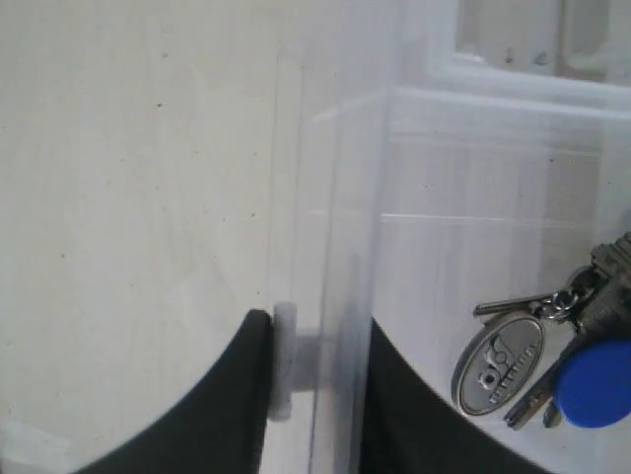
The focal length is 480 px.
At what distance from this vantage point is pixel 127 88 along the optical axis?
10.34 inches

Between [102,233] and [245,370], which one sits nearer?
[245,370]

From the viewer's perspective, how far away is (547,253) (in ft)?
1.001

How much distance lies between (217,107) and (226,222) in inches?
2.63

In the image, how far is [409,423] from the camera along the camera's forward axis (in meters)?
0.068

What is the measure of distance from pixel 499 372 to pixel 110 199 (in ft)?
0.800

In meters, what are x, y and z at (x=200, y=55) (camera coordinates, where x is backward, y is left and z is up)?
(-0.274, 0.064, 0.090)

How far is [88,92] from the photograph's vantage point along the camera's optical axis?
0.256 m

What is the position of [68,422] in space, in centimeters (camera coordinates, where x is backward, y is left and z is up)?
(-26.6, 13.3, -11.2)

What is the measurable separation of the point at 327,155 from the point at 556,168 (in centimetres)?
14.3

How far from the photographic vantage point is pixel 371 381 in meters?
0.079

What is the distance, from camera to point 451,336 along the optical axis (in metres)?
0.296

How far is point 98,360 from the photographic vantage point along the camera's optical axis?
0.269 meters

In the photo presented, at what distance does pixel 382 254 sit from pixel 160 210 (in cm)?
13.1

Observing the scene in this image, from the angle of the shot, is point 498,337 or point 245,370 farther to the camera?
point 498,337

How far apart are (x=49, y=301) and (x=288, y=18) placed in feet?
0.676

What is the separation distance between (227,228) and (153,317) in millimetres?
65

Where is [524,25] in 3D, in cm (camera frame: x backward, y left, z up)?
(-30.6, -13.1, 11.9)

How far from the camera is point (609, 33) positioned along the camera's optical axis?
313mm

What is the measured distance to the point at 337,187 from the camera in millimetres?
302
